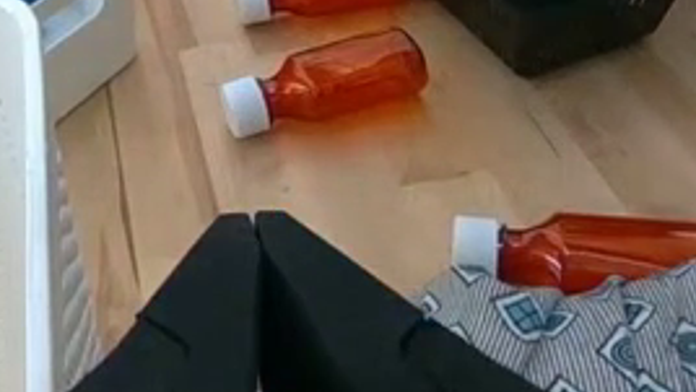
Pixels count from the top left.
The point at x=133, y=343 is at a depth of 6.9 cm.
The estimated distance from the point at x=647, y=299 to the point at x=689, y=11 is 25.3 cm.
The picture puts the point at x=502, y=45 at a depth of 47.5 cm.
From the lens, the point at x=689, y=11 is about 51.4 cm away.
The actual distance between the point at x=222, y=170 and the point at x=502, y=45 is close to 17.0 cm.
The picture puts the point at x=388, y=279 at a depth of 38.0 cm.
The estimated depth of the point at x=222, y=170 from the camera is 42.1 cm.
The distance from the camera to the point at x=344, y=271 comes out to 8.9 cm.
